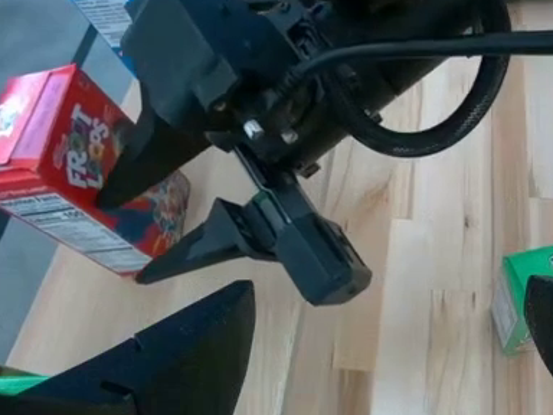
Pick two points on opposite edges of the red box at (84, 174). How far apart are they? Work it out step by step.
Real span: about 8.0 cm
Opposite edges: (51, 235), (120, 112)
Span in pixels = sqrt((120 - 51)^2 + (235 - 112)^2) = 141 px
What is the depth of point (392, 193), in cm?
48.6
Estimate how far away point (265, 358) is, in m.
0.276
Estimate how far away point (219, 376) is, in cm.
8.6
